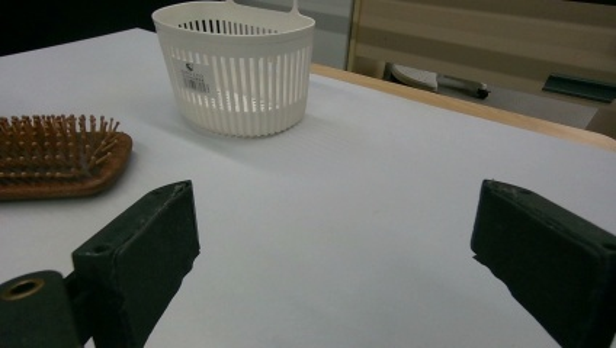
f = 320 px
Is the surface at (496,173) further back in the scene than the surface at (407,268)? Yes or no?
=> yes
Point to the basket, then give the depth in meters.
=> (237,65), 0.267 meters
